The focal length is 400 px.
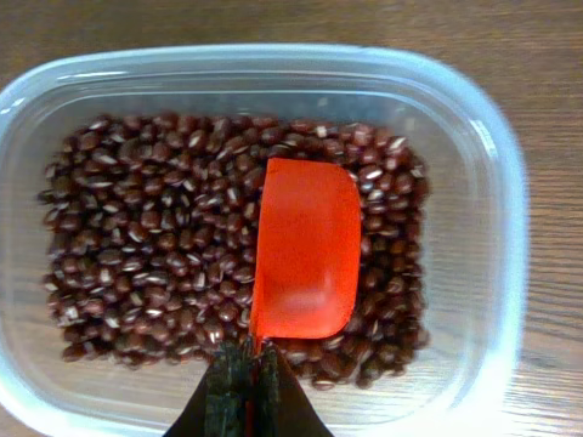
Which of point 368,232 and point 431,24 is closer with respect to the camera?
point 368,232

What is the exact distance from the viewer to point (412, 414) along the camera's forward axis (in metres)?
0.179

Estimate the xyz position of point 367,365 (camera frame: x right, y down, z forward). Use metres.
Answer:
(0.025, 0.049, 0.135)

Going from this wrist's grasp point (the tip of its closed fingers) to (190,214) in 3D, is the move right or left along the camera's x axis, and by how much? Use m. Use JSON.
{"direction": "left", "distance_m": 0.026}

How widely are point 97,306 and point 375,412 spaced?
5.08 inches

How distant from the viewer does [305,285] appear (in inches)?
4.02

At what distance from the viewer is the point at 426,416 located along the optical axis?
180 mm

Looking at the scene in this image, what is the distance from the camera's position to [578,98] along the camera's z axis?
0.573 ft

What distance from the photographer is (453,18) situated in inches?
6.94

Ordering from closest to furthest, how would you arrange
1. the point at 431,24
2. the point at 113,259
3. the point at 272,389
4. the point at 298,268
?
the point at 272,389, the point at 298,268, the point at 113,259, the point at 431,24

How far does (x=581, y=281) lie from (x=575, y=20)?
0.109 meters

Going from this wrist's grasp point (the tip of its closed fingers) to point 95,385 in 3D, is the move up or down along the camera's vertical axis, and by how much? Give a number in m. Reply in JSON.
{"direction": "down", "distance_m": 0.035}

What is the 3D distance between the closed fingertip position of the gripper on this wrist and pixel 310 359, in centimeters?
4.5

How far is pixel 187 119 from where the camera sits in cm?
13.2

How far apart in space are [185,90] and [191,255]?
0.055 meters

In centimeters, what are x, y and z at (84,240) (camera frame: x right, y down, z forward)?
(-7.2, 0.8, 13.1)

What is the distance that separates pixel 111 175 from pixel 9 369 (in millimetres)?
69

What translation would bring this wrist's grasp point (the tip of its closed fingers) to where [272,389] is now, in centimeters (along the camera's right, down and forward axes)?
(0.6, -0.5, -2.5)

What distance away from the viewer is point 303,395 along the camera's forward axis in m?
0.068

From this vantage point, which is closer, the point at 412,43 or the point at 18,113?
the point at 18,113

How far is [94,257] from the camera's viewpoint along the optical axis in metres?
0.133

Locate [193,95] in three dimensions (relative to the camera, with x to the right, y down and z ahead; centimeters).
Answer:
(-3.1, -4.0, 12.4)

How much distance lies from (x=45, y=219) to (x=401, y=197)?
4.85 inches

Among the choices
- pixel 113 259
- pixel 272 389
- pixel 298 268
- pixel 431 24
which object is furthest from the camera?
pixel 431 24

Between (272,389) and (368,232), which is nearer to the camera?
(272,389)

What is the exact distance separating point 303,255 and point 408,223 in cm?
5.2

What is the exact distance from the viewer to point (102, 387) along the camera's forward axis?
0.536 feet
